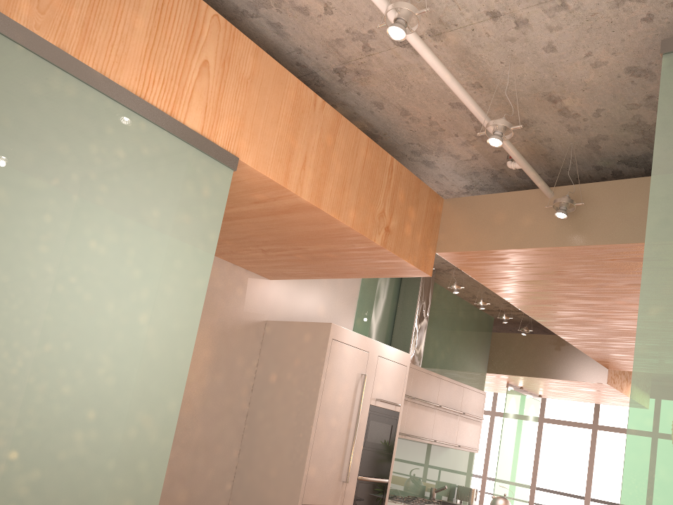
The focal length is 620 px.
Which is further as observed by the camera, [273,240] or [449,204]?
[449,204]

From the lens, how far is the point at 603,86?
3261 millimetres

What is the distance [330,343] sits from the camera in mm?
4753

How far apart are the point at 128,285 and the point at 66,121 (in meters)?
0.65

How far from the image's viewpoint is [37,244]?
7.24 ft

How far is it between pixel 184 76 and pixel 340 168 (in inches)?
42.9

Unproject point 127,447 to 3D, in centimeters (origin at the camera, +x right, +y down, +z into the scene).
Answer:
(-84, 78, 242)

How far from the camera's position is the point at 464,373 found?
7.87 metres

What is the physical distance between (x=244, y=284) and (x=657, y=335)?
337 centimetres

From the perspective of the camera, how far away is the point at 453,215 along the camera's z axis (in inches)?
171

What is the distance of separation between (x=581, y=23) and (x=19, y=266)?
2524 millimetres

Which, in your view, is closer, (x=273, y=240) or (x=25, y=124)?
(x=25, y=124)

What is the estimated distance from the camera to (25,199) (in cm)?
219

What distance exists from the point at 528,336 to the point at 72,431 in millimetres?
6908

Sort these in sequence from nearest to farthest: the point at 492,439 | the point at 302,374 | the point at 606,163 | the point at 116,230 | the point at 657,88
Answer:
the point at 116,230, the point at 657,88, the point at 606,163, the point at 302,374, the point at 492,439

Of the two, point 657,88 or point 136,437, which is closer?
point 136,437

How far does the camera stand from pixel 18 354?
83.7 inches

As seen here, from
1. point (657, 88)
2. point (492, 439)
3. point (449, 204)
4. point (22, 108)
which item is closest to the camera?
point (22, 108)

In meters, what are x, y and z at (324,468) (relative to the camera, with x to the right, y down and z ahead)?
(-0.09, 1.66, 4.63)

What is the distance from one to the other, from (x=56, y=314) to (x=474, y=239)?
2.76 m

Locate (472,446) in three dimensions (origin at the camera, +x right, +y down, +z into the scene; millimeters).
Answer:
(1609, 2296, 7170)

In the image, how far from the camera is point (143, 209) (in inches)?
101

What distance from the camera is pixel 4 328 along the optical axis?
82.5 inches
